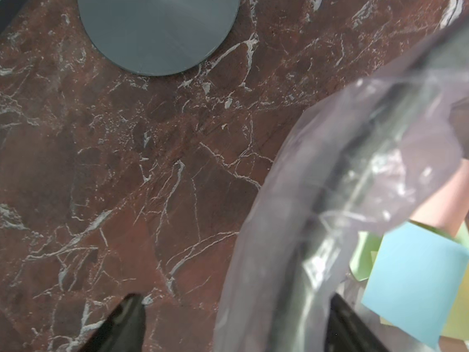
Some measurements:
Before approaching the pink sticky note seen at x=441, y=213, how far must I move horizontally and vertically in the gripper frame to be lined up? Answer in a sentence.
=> It's 15.3 cm right and 4.6 cm down in the gripper's frame.
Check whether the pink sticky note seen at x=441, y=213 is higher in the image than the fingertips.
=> Yes.
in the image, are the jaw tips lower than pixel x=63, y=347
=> No.
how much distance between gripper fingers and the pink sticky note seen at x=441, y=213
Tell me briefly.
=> 18.8 cm from the fingertips.
